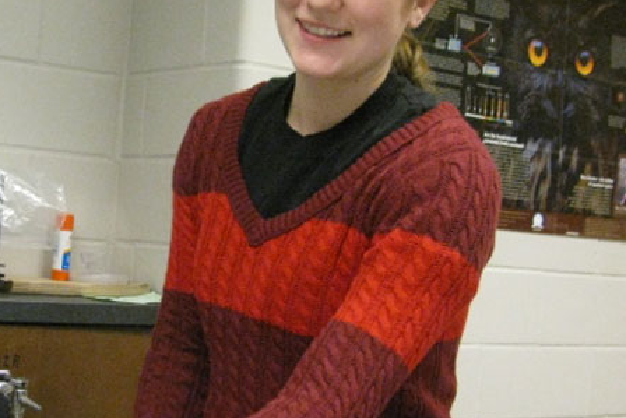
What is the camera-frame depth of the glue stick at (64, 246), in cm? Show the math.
Edges: (65, 212), (61, 281)
Real size across the line of sight ≈ 13.1 cm
Size in pixels = sqrt((65 - 61)^2 + (281 - 212)^2) = 69 px
Focal length ≈ 1150 px
Distance from the camera = focal length * real size / size in pixels = 1150 * 13.1 / 69 = 218.3 cm
